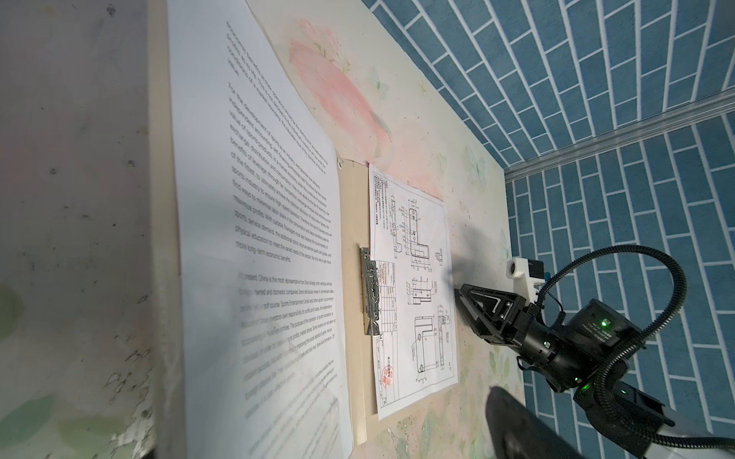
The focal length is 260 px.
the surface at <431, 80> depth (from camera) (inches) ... 22.4
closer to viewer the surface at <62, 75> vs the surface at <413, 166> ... surface at <62, 75>
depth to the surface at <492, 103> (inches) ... 24.5
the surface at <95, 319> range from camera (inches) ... 6.1
